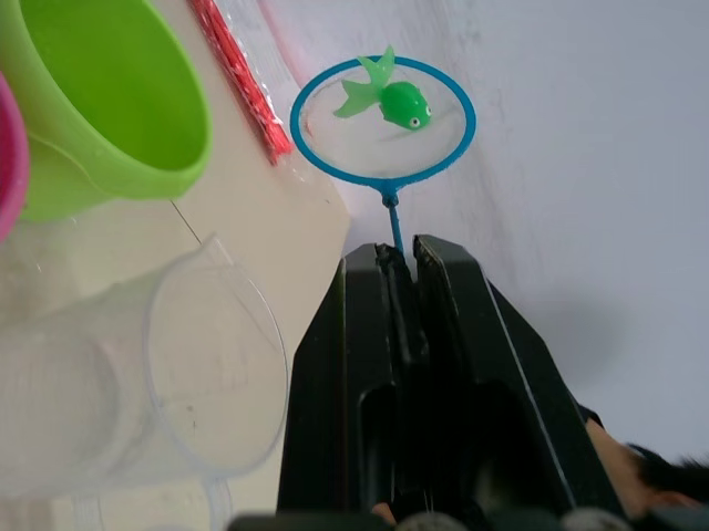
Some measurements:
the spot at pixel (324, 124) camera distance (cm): 16.3
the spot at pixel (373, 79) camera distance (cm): 16.6
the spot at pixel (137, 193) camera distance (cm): 20.0
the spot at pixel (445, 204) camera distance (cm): 77.3
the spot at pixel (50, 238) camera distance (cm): 24.4
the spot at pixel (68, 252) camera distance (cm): 25.1
